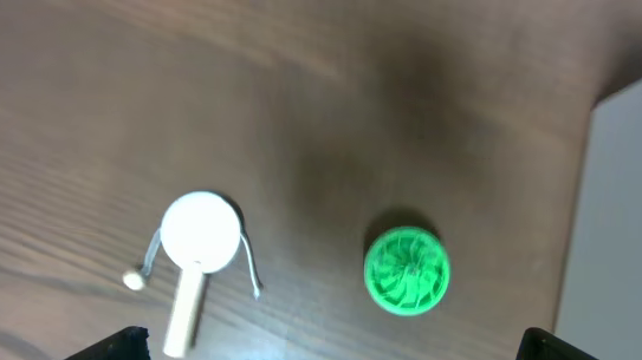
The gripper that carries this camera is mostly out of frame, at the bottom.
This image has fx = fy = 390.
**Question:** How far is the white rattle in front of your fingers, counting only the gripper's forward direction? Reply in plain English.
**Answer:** 14.5 centimeters.

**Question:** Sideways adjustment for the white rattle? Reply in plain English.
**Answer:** From here, 8.2 centimeters to the left.

